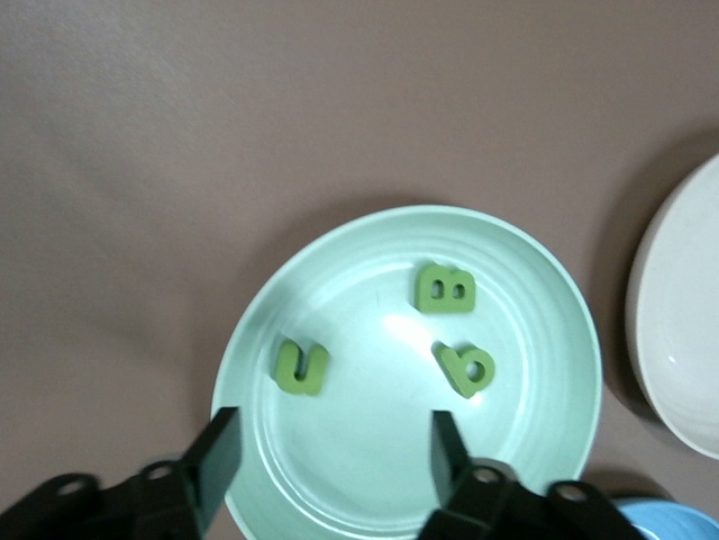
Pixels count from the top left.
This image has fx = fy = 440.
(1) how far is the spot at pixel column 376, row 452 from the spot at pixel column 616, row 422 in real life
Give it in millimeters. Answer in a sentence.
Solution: A string stretched from the spot at pixel column 616, row 422 to the spot at pixel column 376, row 452 would measure 158 mm.
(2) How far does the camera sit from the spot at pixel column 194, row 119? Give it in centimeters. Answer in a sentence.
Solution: The depth of the spot at pixel column 194, row 119 is 19.5 cm.
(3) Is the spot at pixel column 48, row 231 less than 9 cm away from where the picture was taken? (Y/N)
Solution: N
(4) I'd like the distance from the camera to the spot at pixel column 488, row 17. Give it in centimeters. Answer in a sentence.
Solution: Measured from the camera, the spot at pixel column 488, row 17 is 22.3 cm away.
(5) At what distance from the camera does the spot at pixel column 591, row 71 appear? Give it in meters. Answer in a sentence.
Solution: In camera coordinates, the spot at pixel column 591, row 71 has a depth of 0.240 m.
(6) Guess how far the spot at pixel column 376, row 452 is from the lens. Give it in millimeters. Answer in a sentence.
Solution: Relative to the camera, the spot at pixel column 376, row 452 sits at a depth of 228 mm.
